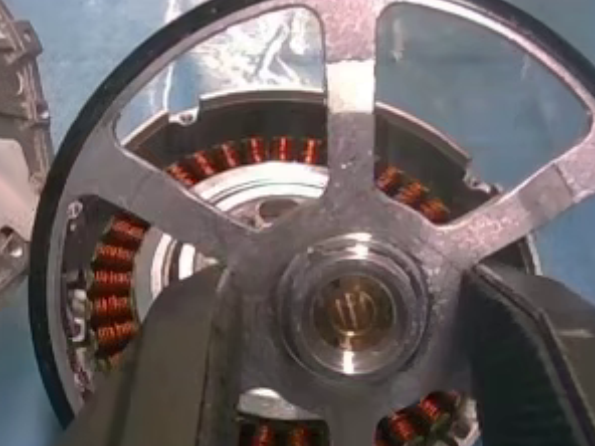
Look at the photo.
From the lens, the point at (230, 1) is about 95 millimetres away.
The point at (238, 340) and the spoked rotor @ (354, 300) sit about 17 millimetres from each other.
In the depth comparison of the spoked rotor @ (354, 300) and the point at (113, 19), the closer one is the spoked rotor @ (354, 300).
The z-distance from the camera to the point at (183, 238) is 97 millimetres.
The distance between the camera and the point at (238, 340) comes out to 83 millimetres.
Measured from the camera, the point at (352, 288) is 94 millimetres away.
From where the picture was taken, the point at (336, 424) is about 98 millimetres away.
